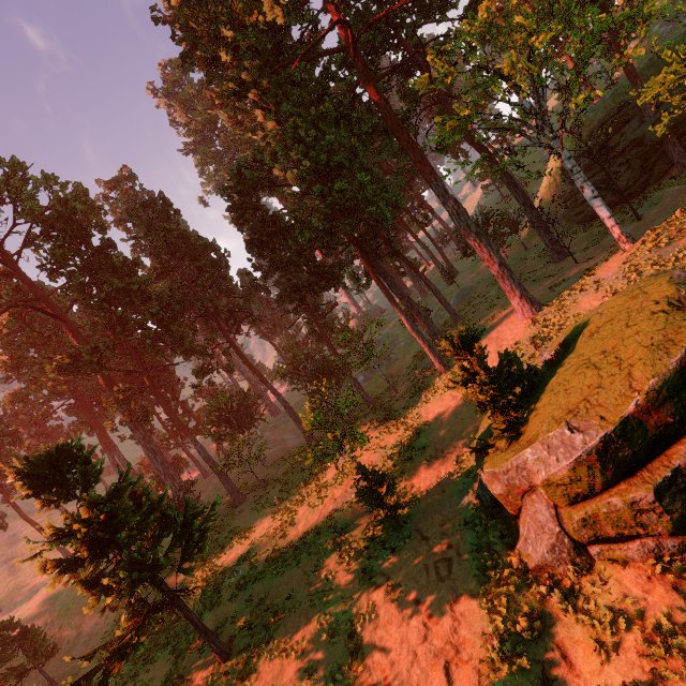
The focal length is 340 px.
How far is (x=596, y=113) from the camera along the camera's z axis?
3164cm

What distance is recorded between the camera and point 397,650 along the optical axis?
10.7 meters

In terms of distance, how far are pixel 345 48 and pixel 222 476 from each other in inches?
1304

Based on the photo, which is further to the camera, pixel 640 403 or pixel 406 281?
pixel 406 281

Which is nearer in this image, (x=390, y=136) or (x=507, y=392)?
(x=507, y=392)

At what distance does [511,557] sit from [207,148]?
7420 centimetres

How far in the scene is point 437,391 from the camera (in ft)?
74.8

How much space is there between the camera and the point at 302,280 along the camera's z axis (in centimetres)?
3198

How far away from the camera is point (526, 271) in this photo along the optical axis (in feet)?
102

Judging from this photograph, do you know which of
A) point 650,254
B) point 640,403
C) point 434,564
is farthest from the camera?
point 650,254

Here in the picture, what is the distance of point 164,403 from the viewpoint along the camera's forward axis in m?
30.3

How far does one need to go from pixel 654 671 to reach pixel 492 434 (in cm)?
645

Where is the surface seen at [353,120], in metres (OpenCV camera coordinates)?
(0.69, -15.04, 23.19)

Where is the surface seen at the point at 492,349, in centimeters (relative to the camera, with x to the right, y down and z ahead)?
(969, 45, 2222)

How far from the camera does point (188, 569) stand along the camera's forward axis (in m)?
14.2

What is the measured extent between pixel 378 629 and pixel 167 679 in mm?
12749

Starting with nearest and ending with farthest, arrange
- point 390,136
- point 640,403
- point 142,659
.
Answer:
point 640,403 < point 142,659 < point 390,136

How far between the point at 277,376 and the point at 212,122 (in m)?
49.5

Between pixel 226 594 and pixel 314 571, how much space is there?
6402 mm

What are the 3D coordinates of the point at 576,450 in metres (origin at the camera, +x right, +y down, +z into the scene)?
(5.28, 2.44, 7.77)

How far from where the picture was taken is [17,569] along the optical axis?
164 ft

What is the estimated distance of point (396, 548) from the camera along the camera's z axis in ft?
46.2

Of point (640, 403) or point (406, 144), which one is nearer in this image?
point (640, 403)
